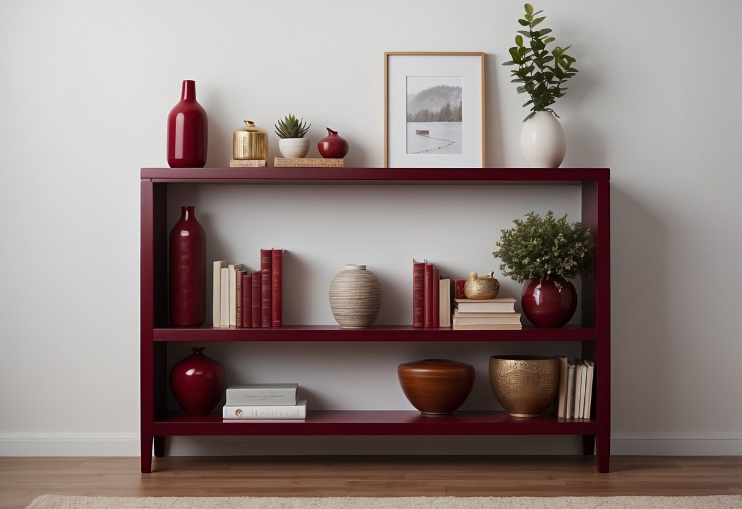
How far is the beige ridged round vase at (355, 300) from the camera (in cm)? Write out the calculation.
Edge pixels: (354, 264), (354, 328)
Physical span ≈ 26.1 cm
Span in pixels = 328 − 264 = 64 px
Focal length ≈ 680 px
Depth = focal length × physical span / span in pixels = 680 × 26.1 / 64 = 277.3 cm
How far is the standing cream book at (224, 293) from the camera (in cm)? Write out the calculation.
Edge pixels: (225, 266), (224, 328)
Physical span ≈ 25.0 cm
Span in pixels = √((225 − 224)² + (328 − 266)²) = 62 px
Depth = focal length × physical span / span in pixels = 680 × 25.0 / 62 = 274.2 cm
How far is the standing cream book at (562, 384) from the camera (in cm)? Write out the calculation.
Edge pixels: (563, 356), (561, 419)
Physical span ≈ 25.4 cm
Span in pixels = √((563 − 561)² + (419 − 356)²) = 63 px
Depth = focal length × physical span / span in pixels = 680 × 25.4 / 63 = 274.2 cm
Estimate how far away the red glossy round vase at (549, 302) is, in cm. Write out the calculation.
Edge pixels: (520, 302), (577, 302)
Physical span ≈ 22.8 cm
Span in pixels = 577 − 520 = 57 px
Depth = focal length × physical span / span in pixels = 680 × 22.8 / 57 = 272.0 cm
